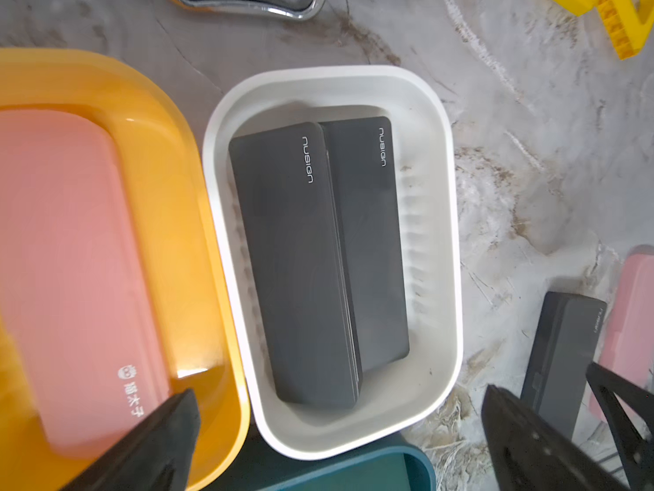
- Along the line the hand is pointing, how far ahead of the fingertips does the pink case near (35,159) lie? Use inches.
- 4.4 inches
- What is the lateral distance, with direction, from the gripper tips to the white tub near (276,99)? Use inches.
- 1.6 inches left
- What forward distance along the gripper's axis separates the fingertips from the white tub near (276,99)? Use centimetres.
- 14.0 centimetres
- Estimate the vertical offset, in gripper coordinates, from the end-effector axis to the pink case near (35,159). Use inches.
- 1.9 inches up
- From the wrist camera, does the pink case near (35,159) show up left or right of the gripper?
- left
